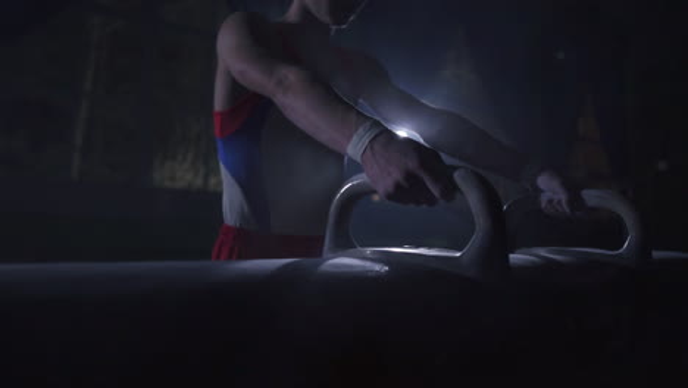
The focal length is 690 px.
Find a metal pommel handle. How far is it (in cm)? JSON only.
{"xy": [478, 202], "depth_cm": 102.9}
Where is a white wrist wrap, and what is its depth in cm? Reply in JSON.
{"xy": [363, 138], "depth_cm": 114.4}
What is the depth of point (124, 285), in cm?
83.7
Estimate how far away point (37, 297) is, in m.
0.785
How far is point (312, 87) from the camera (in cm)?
129.4
